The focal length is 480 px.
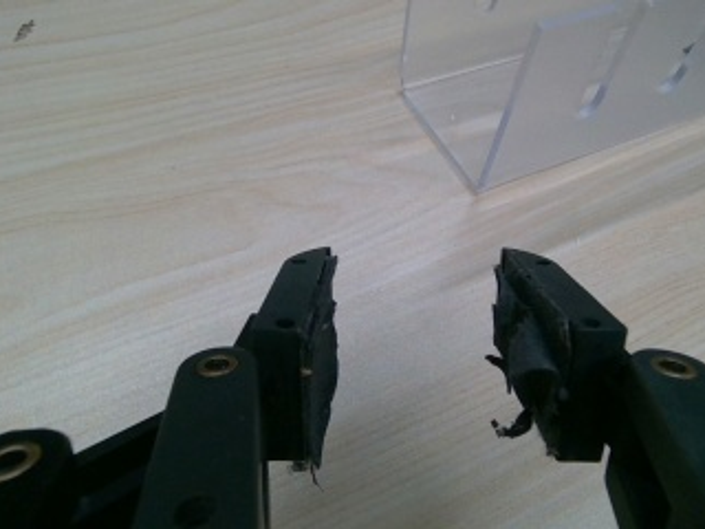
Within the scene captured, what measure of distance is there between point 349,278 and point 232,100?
10.2cm

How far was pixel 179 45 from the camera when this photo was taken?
22.9 cm

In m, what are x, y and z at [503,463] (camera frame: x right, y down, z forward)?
(0.043, 0.057, 0.133)

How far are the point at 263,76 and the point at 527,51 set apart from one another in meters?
0.13

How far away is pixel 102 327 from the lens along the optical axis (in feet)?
0.50

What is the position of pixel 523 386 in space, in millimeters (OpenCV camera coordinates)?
(30, 21, 82)

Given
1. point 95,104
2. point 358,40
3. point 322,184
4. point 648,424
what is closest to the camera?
point 648,424

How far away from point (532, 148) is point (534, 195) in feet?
0.07

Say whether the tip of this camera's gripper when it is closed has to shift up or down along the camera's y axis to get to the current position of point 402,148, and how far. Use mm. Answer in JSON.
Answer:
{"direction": "up", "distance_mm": 55}

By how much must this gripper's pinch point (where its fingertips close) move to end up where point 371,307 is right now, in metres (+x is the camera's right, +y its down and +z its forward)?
(-0.009, 0.007, 0.046)

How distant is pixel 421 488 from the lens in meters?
0.13

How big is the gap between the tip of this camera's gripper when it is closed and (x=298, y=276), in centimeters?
3.3

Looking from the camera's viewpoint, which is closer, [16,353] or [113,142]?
[16,353]

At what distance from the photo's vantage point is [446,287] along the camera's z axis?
16.3 cm

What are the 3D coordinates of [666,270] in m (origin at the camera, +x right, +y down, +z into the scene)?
(0.115, 0.002, 0.168)

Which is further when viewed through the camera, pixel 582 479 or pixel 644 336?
pixel 644 336

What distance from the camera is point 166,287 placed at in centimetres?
16.1

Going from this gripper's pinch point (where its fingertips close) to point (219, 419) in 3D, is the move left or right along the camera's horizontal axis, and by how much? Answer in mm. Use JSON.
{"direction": "left", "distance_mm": 32}

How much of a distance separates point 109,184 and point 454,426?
15.1 cm

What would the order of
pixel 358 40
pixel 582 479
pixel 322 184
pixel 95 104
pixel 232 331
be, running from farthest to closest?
pixel 358 40 → pixel 95 104 → pixel 322 184 → pixel 232 331 → pixel 582 479

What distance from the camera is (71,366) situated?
14.6 centimetres

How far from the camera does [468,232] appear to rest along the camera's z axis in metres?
0.17

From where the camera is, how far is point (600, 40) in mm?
138

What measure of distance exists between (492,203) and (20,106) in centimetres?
19.8

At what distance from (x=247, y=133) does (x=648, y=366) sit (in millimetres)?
173

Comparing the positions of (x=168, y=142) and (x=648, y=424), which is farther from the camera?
(x=168, y=142)

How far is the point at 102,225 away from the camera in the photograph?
0.17 meters
